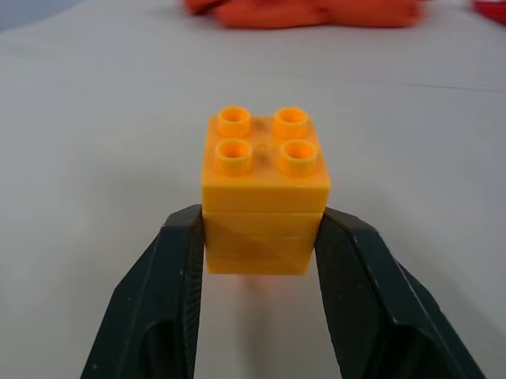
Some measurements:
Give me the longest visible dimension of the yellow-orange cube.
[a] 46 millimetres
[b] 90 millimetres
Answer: a
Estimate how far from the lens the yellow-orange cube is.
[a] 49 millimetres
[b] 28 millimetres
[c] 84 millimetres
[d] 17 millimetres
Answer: c
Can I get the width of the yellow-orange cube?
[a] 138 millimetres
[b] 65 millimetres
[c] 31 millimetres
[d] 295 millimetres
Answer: c
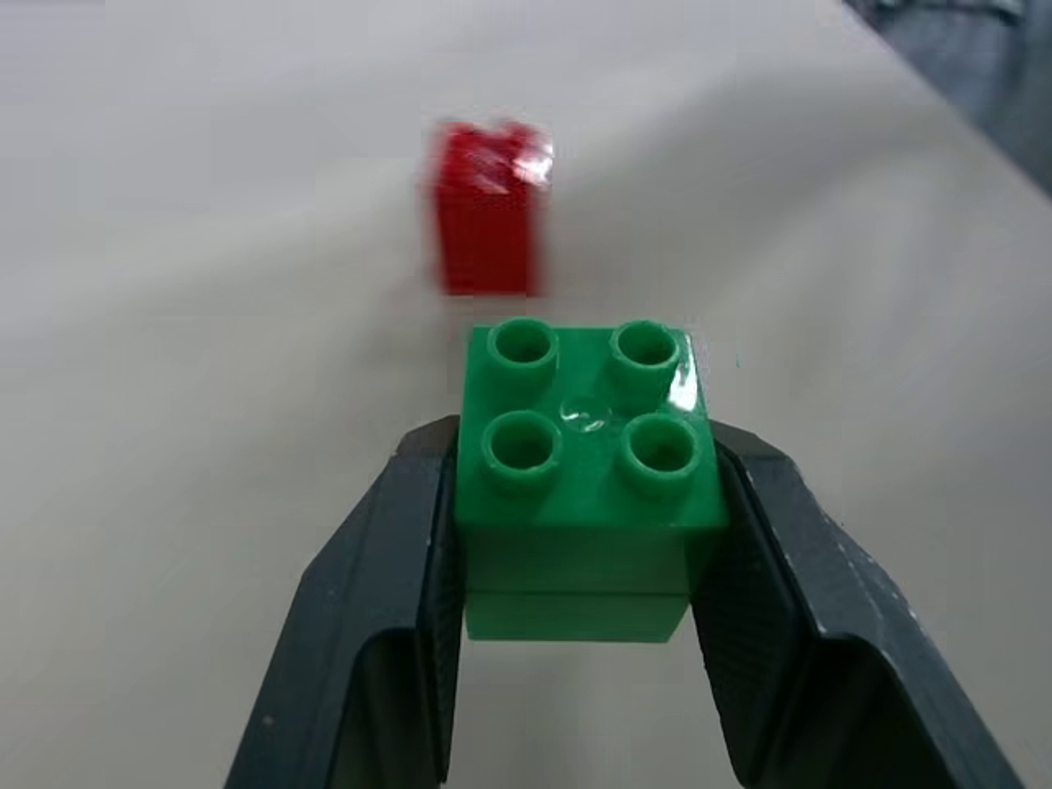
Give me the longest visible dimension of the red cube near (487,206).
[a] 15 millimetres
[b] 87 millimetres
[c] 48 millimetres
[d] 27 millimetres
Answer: c
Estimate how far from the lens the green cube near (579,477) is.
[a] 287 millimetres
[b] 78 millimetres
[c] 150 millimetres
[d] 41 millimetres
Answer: b
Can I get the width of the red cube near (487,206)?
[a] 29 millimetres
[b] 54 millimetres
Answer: a
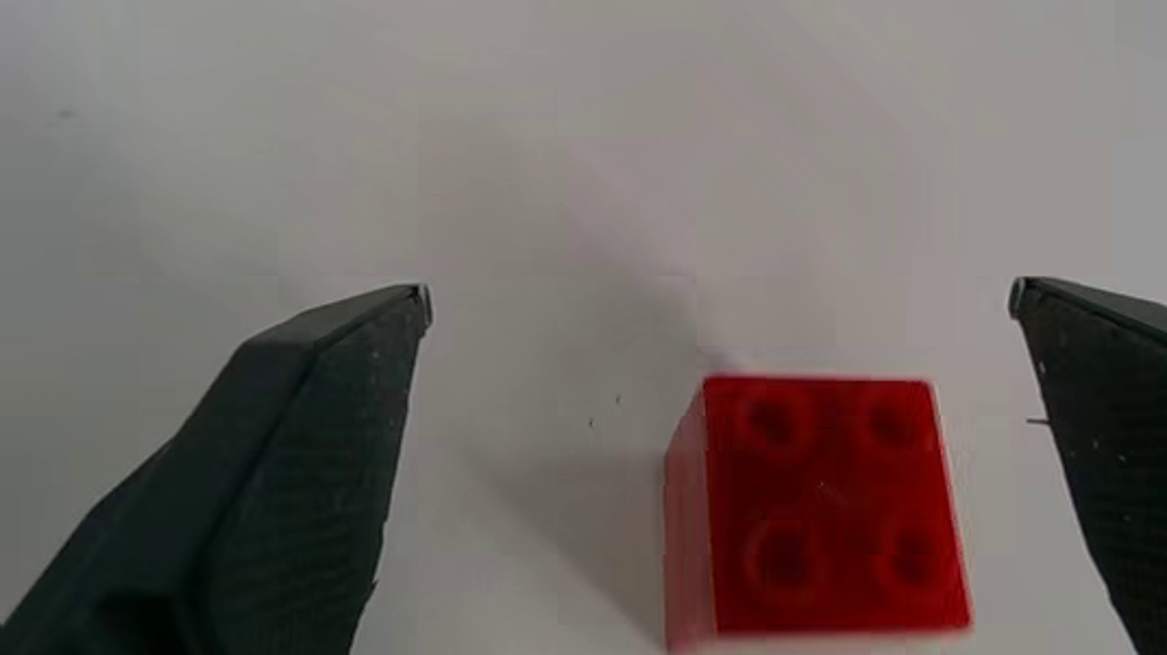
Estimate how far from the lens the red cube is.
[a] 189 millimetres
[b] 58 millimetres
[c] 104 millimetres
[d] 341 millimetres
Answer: c
